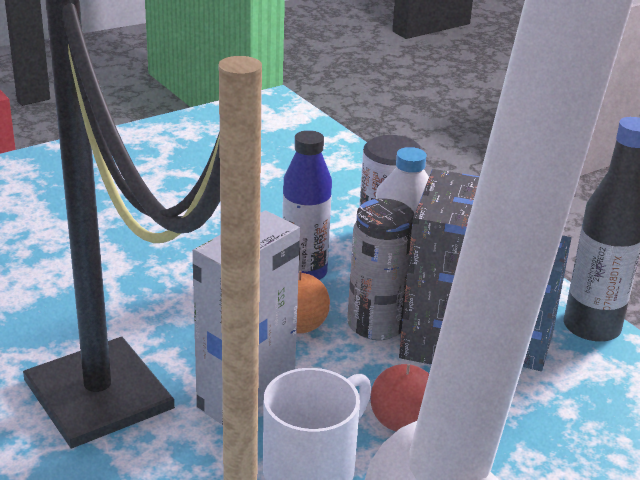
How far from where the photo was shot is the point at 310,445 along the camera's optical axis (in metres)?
0.875

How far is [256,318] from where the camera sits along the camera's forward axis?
0.691 metres

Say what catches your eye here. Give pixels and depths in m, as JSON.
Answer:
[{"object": "mug", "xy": [312, 409], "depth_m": 0.955}]

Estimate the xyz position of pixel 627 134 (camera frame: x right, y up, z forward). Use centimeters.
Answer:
(28.2, 9.7, 100.4)

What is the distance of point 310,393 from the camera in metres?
0.945

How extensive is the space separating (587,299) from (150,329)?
43.8cm

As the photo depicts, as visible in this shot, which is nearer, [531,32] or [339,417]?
[531,32]

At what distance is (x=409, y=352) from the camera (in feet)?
3.498

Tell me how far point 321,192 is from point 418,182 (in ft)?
0.327

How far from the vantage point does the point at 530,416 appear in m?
1.010

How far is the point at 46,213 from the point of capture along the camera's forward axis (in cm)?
127.5

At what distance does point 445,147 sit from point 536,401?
201.6 cm

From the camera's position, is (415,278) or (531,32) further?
(415,278)

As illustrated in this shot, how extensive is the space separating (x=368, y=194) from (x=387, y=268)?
0.171 m

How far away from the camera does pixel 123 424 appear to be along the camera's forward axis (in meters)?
0.970

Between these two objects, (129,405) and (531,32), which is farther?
(129,405)

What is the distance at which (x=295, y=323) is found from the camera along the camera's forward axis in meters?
0.998

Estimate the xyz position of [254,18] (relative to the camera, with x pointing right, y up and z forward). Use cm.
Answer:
(-16.3, 55.0, 271.2)
